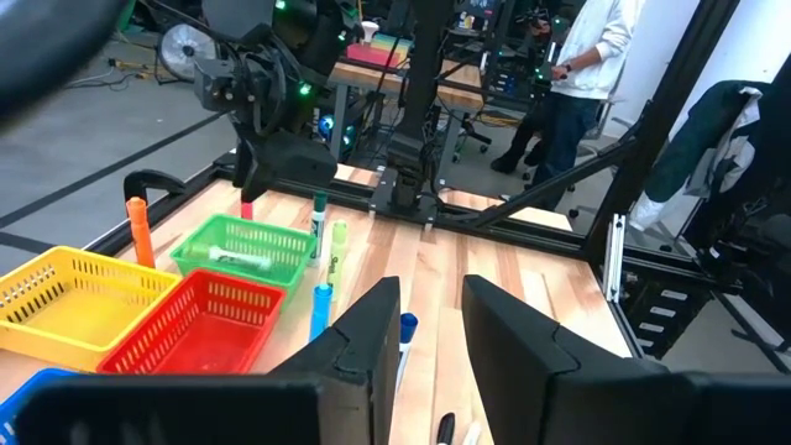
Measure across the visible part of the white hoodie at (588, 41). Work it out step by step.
Real size ≈ 27.6 cm
Edges: (568, 35), (626, 54)
Size in pixels = sqrt((626 - 568)^2 + (54 - 35)^2) = 61 px
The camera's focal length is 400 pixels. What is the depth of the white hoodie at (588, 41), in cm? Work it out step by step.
Distance from the camera = focal length * real size / size in pixels = 400 * 27.6 / 61 = 181.0 cm
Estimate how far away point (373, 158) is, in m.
2.640
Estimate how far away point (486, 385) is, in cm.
8.7
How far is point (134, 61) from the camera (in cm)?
403.5
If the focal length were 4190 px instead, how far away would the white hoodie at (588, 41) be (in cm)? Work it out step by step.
Distance from the camera = focal length * real size / size in pixels = 4190 * 27.6 / 61 = 1895.8 cm
